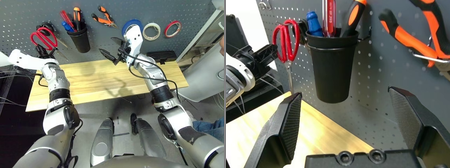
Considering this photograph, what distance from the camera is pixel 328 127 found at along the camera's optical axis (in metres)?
0.457

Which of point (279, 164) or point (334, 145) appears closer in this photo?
point (279, 164)

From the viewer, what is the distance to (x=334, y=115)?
459mm

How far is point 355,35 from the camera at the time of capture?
245 millimetres

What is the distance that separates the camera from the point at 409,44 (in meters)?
0.192

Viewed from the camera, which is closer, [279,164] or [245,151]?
[279,164]

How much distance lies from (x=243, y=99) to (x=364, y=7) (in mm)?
705

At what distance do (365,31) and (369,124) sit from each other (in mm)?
212

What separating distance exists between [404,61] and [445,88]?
0.070 metres

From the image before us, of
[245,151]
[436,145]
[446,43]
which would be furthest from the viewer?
[245,151]

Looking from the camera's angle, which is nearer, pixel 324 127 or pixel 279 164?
pixel 279 164

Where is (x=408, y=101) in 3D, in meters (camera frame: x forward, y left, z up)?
(0.098, -0.044, -0.011)

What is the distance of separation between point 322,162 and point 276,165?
0.038m

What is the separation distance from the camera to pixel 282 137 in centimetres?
8.2

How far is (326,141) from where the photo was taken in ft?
1.378

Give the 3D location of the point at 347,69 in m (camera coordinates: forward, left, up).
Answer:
(0.254, -0.015, 0.023)

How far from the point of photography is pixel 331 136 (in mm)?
432

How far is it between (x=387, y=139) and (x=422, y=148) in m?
0.289

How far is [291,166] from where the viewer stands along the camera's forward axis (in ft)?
1.200

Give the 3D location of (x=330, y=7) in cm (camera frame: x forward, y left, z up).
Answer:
(25.3, 1.3, 12.4)

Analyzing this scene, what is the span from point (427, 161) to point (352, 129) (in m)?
0.353

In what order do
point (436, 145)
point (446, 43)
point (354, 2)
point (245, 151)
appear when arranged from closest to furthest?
1. point (436, 145)
2. point (446, 43)
3. point (354, 2)
4. point (245, 151)

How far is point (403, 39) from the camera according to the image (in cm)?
19.1
